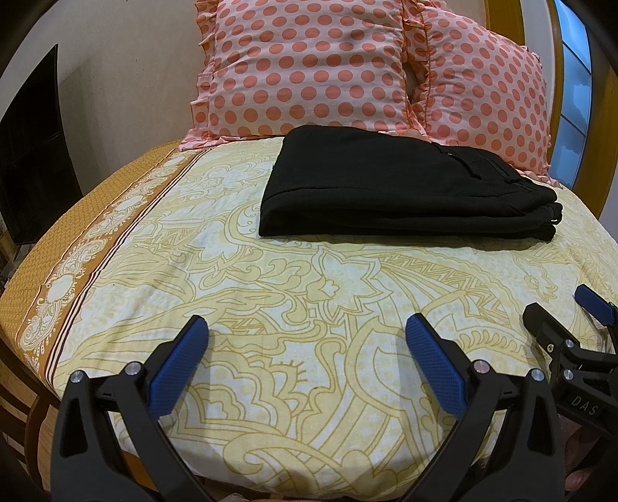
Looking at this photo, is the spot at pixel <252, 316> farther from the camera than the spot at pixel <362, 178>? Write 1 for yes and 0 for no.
0
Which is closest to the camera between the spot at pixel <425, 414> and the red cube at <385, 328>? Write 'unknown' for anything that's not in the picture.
unknown
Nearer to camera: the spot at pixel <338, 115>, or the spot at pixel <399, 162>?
The spot at pixel <399, 162>
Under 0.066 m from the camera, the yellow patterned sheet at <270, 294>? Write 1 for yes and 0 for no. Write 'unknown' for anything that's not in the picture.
0
